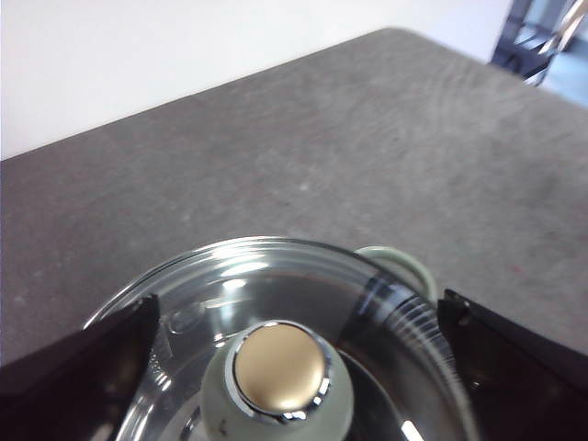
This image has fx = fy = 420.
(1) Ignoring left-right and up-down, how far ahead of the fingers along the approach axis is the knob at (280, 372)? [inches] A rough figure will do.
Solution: Approximately 1 inch.
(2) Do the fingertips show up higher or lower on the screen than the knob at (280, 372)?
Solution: In the image, the fingertips appear higher than the knob at (280, 372).
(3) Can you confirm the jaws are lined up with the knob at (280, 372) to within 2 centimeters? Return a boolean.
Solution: False
